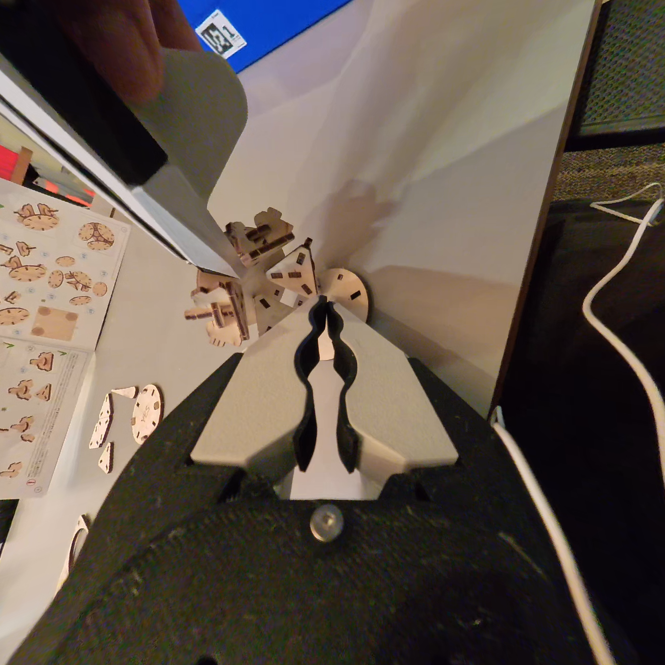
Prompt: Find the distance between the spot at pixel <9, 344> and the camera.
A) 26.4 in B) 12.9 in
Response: B) 12.9 in

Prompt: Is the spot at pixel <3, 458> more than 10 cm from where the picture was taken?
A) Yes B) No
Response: A) Yes

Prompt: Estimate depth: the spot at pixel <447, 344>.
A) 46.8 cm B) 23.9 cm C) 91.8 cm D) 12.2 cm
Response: D) 12.2 cm

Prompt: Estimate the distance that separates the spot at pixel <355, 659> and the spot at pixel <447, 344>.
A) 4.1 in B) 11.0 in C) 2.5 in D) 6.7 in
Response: A) 4.1 in

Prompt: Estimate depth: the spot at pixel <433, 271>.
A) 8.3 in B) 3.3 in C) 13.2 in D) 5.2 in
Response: D) 5.2 in

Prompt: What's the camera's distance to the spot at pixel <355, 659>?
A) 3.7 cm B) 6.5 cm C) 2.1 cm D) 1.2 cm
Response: A) 3.7 cm

